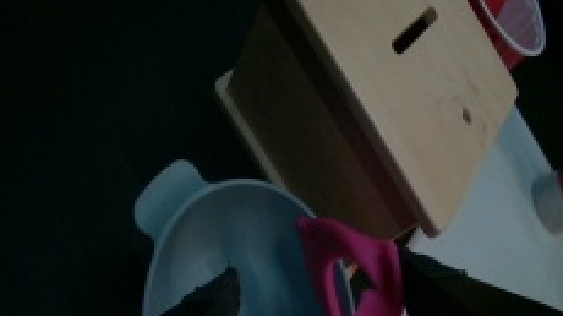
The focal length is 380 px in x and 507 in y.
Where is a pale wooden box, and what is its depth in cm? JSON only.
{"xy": [368, 86], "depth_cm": 23.9}
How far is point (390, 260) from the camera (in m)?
0.122
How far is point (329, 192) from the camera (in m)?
0.293
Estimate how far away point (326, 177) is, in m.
0.290
